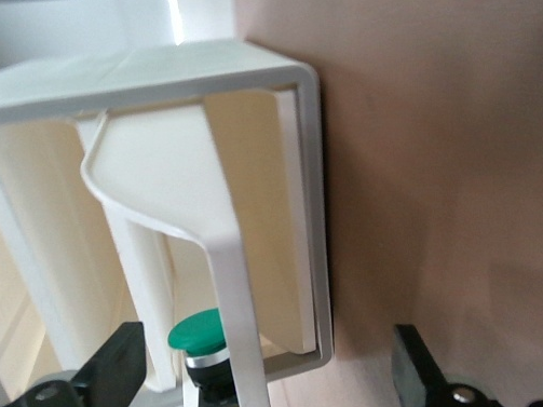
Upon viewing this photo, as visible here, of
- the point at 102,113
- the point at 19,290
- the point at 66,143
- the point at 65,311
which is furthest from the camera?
the point at 19,290

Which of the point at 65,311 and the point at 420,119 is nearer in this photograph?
the point at 420,119

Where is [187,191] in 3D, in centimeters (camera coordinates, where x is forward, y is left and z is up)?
(19.4, 3.8, 0.6)

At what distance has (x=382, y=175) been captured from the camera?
0.728 ft

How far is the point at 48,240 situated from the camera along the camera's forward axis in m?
0.34

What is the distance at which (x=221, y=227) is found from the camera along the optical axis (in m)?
0.17

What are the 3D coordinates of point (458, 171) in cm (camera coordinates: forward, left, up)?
(15.3, -7.0, 1.2)

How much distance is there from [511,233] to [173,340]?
0.19 metres

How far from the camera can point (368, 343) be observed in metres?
0.29

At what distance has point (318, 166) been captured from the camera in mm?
317

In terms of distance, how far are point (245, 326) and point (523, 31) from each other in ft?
0.51

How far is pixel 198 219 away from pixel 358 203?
0.12 meters

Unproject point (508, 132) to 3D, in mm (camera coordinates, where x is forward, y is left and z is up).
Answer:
(123, -73, 22)

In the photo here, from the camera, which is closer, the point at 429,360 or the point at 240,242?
the point at 429,360

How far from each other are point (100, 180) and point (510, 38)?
0.18 m

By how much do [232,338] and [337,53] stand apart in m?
0.18

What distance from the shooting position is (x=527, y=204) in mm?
121

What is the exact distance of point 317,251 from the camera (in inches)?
13.68

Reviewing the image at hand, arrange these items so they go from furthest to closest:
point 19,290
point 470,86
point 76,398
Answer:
point 19,290
point 470,86
point 76,398

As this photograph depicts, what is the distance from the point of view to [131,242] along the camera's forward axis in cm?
31.6

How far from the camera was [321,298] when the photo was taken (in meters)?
0.37
